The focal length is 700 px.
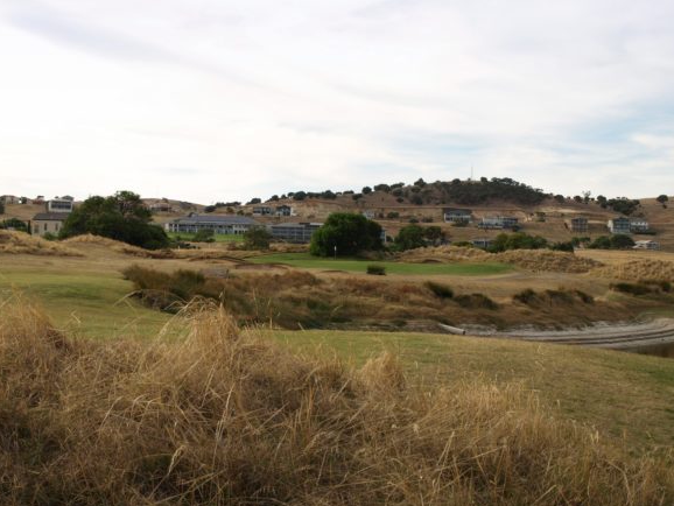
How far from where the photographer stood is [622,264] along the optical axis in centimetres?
6295

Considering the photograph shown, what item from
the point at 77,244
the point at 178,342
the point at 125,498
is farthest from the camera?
the point at 77,244

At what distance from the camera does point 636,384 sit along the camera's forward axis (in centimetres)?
1176

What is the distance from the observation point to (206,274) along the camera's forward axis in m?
35.5

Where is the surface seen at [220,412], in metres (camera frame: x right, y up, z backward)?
(-0.95, -1.30, -5.76)

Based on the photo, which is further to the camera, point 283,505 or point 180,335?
point 180,335

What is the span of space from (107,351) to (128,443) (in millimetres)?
1787

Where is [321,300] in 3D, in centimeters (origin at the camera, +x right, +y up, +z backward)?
(-73, -220, -3270)

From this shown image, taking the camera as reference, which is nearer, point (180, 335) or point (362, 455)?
point (362, 455)

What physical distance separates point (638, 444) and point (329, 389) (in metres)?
3.79

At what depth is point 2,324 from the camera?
22.0ft

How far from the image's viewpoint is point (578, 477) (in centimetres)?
560

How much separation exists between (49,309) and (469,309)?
23.4m

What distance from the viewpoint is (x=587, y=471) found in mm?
5707

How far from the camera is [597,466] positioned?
19.4 feet

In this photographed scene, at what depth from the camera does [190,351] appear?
6.46 metres

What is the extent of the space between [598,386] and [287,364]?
638 centimetres

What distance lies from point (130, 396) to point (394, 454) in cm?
220

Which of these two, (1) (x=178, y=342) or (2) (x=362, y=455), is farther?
(1) (x=178, y=342)

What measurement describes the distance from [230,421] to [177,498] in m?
0.76

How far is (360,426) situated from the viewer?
19.8 feet

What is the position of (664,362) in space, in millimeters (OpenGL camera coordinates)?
(7340, -2447, -15861)

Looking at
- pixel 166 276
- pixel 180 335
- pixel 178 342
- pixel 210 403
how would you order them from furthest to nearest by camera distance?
1. pixel 166 276
2. pixel 180 335
3. pixel 178 342
4. pixel 210 403
